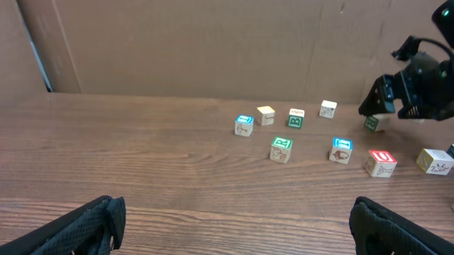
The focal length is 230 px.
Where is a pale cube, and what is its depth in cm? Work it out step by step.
Position in the image: (380, 163)
Opposite edges: (374, 176), (385, 151)
Size in the image = √((385 - 374)² + (176 - 151)²) = 27 px
Physical size ≈ 4.4 cm
Depth = focal length × physical size / size in the image = 230 × 4.4 / 27 = 37.5 cm
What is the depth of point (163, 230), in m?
0.274
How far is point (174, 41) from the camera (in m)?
0.592
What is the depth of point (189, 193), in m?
0.326
